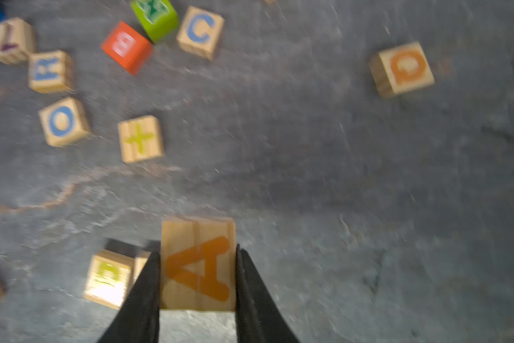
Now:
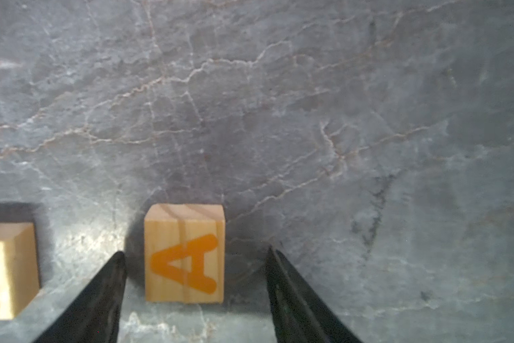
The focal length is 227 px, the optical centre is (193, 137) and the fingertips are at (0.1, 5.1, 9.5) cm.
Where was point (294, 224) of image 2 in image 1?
[328, 274]
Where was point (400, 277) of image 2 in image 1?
[396, 317]
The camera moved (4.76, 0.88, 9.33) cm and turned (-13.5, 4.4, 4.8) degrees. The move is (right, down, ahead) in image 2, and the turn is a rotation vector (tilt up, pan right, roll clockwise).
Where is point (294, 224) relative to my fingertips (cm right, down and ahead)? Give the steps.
In image 1: (328, 274)
Lens distortion: small, but non-square pixels can throw off triangulation
Depth ≈ 9.5 cm
Right of the camera ≈ 4.2 cm
Down from the camera ≈ 3.4 cm
Offset = (right, down, depth) - fingertips = (4.2, 3.4, 9.5) - (0.1, 5.1, 9.5) = (4.1, -1.7, 0.0) cm
If I closed now, would that point be between the fingertips? maybe
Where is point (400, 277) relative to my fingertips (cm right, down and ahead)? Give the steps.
In image 1: (396, 317)
Lens distortion: small, but non-square pixels can throw off triangulation
Depth ≈ 9.6 cm
Right of the camera ≈ 8.8 cm
Down from the camera ≈ 5.5 cm
Offset = (right, down, depth) - fingertips = (8.8, 5.5, 9.6) - (0.1, 5.1, 9.5) = (8.7, 0.4, 0.1) cm
If I closed now, would that point be between the fingertips? no
